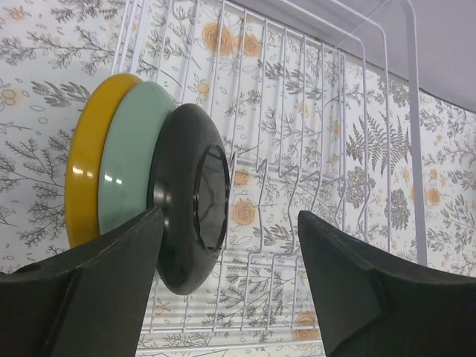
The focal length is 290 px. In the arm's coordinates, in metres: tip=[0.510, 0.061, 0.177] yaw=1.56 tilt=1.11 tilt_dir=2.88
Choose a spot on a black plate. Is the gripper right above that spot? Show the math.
Black plate: pixel (189, 181)
Going straight down, the gripper lands at: (204, 219)
Offset right in the image ≈ -0.014 m
Offset up in the image ≈ 0.021 m
Image right, in the arm's axes = (cos(yaw), sin(yaw)) = (cos(1.56), sin(1.56)) = (0.011, 1.000)
Image up, in the arm's axes = (-sin(yaw), cos(yaw)) = (-1.000, 0.011)
Move = offset right × image right + offset up × image up = -0.014 × (0.011, 1.000) + 0.021 × (-1.000, 0.011) = (-0.021, -0.014) m
New position = tip + move = (0.510, 0.061) + (-0.021, -0.014) = (0.489, 0.047) m
Length of the move = √((-0.021)² + (-0.014)²) = 0.025 m
Lined up (within 0.02 m)? 0.025 ≥ 0.02, so no
